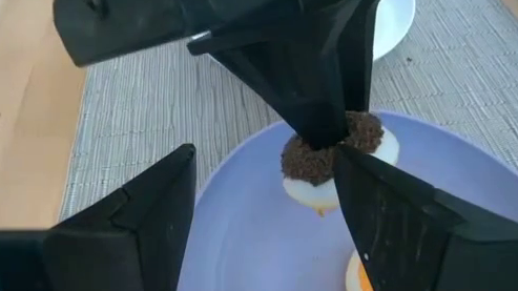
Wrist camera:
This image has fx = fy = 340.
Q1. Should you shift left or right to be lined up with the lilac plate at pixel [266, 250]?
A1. right

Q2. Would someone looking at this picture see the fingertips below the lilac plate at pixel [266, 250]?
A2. no

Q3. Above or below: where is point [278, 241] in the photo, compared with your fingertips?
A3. below

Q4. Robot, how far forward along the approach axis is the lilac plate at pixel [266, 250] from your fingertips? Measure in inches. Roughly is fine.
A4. 2 inches

